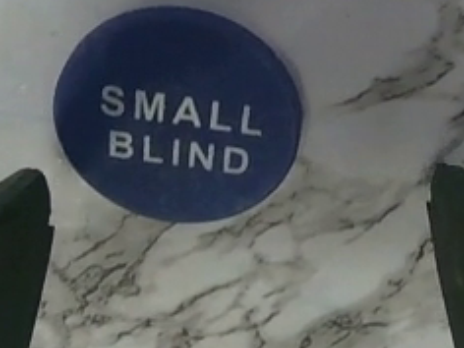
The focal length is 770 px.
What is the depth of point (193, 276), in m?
0.173
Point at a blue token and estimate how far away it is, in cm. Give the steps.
Position in the image: (177, 111)
Edges: (55, 90), (300, 139)
Apparent size = √((300 − 55)² + (139 − 90)²) = 250 px
Real size ≈ 4.8 cm
Distance from the camera = focal length × real size / apparent size = 770 × 4.8 / 250 = 14.8 cm
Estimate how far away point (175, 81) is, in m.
0.144
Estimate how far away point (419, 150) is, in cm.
15.2
